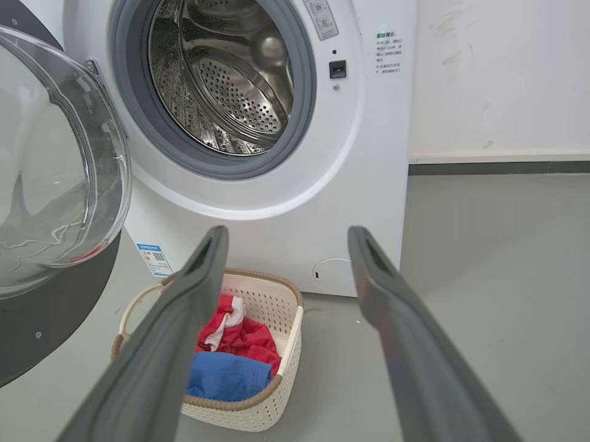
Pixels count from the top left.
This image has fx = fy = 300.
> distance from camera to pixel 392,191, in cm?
About 48.4 centimeters from the camera.
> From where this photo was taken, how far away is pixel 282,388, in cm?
Depth: 44.4 centimeters.
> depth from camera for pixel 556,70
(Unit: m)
It's roughly 0.819 meters from the lens.
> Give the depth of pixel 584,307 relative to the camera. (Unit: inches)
Looks like 23.7 inches.
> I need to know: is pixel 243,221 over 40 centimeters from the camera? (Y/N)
Y.
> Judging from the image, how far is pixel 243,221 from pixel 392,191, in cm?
About 28.1 centimeters, straight-line.
